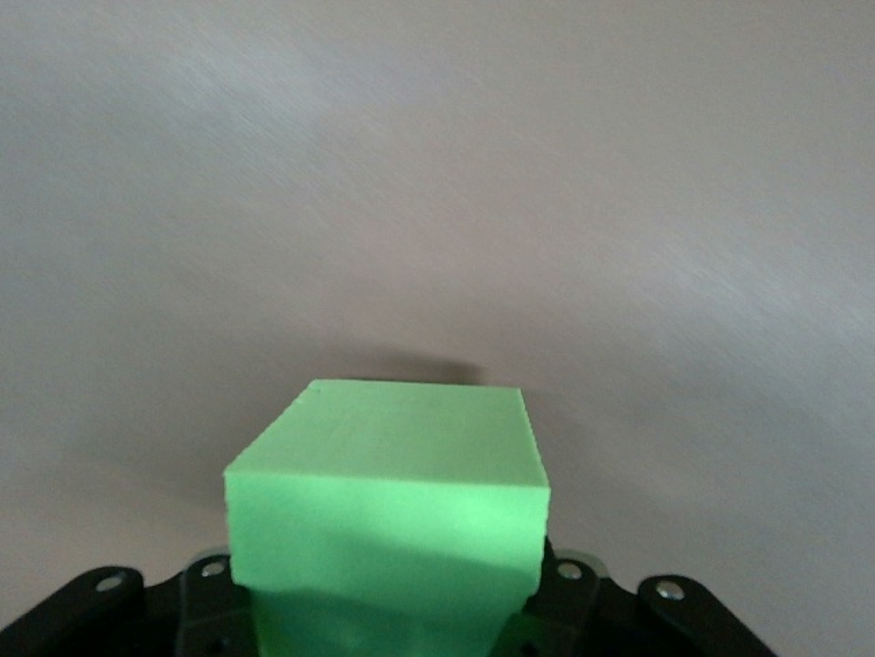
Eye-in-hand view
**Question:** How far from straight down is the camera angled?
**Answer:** About 11°.

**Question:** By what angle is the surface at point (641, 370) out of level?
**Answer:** About 0°.

